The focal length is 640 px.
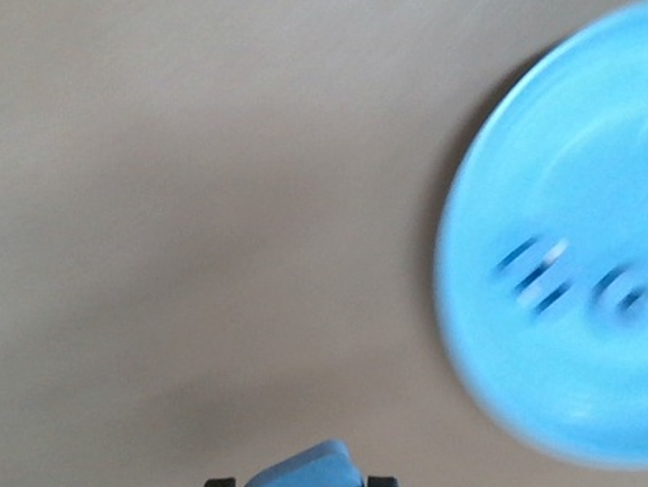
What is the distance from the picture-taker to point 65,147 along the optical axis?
0.259m

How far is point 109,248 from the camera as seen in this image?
0.270 meters

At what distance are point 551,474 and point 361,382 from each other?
0.363 feet

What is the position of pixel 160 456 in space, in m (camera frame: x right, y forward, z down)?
(-0.076, 0.295, 0.100)

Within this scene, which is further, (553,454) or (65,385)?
(553,454)

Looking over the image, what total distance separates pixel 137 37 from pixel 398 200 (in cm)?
12.1

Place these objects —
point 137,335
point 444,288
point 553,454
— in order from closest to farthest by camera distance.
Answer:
1. point 444,288
2. point 137,335
3. point 553,454

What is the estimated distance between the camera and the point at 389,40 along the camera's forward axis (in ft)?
0.839

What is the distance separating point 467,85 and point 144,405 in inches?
7.80

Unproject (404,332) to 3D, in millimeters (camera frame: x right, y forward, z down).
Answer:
(37, 286, 41)

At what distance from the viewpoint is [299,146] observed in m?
0.264

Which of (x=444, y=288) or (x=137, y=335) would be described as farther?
(x=137, y=335)

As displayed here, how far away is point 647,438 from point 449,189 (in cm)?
15.0

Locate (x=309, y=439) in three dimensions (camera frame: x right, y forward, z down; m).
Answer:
(-0.007, 0.297, 0.093)

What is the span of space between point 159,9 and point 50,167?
0.250 ft

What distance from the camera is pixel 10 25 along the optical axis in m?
0.247

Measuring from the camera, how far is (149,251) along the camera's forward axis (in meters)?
0.271

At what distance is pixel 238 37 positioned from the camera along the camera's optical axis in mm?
252

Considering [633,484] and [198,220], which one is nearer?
[198,220]

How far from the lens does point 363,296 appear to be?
281mm

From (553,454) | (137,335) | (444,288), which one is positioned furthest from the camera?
(553,454)

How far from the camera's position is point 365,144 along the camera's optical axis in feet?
0.869

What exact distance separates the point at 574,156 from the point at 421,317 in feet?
0.311
